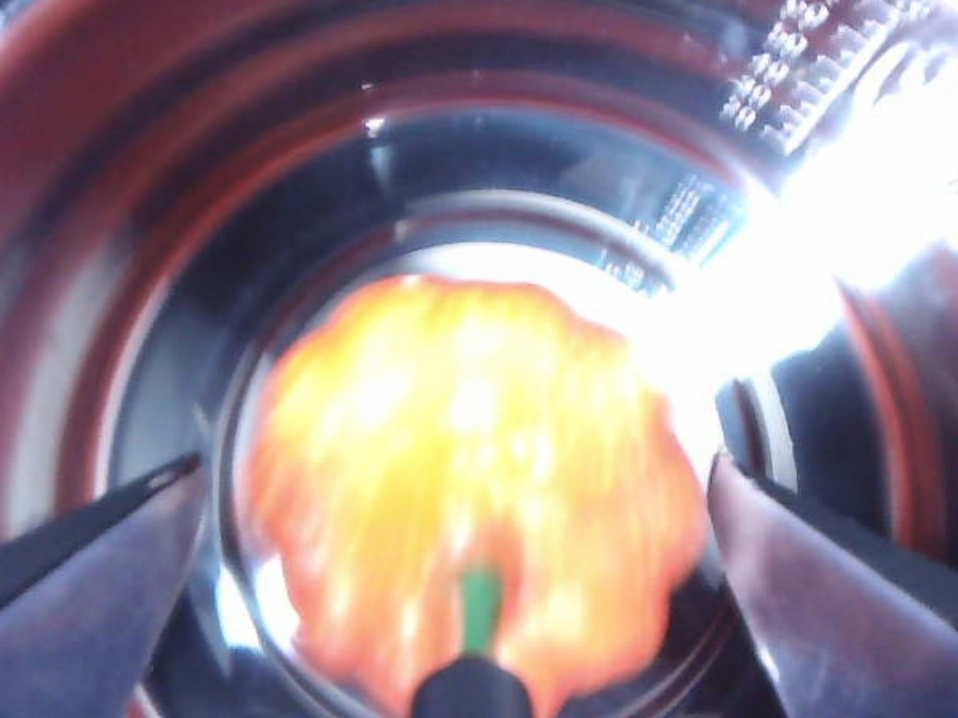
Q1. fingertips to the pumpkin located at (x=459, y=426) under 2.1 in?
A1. yep

